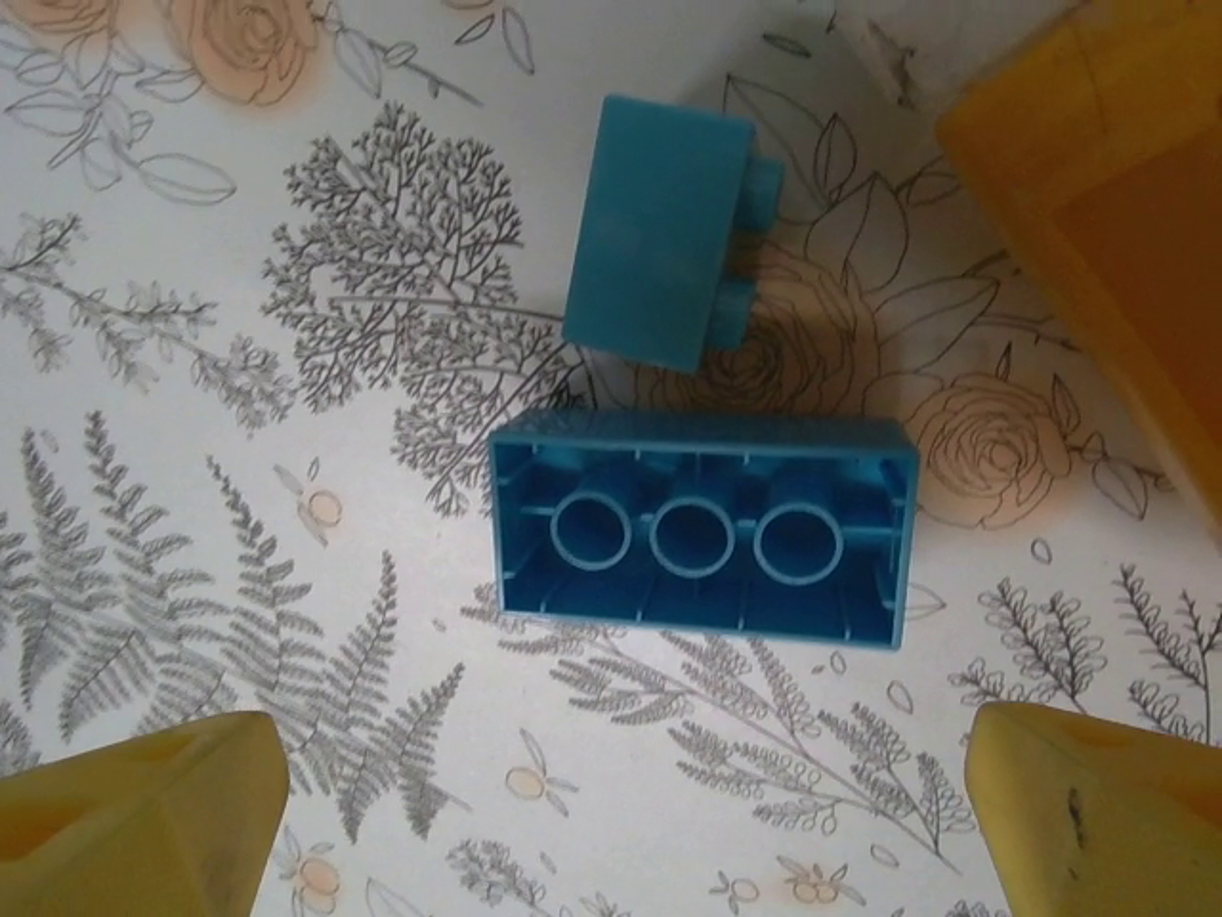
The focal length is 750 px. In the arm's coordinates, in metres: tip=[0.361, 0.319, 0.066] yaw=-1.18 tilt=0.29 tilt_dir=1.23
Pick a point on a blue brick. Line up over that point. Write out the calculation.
Blue brick: at (766, 526)
Spot straight below the gripper: (659, 641)
Error right in the image: about 0.015 m
Error up in the image: about 0.019 m
Image right, in the arm's axes = (cos(yaw), sin(yaw)) = (cos(-1.18), sin(-1.18)) = (0.381, -0.925)
Image up, in the arm's axes = (-sin(yaw), cos(yaw)) = (0.925, 0.381)
Move = error right * image right + error up * image up = 0.015 * (0.381, -0.925) + 0.019 * (0.925, 0.381) = (0.023, -0.007) m
New position = tip + move = (0.361, 0.319) + (0.023, -0.007) = (0.384, 0.312) m
Distance to move = sqrt(0.023^2 + (-0.007)^2) = 0.024 m
Lined up already (within 0.02 m)? 0.024 >= 0.02, so no
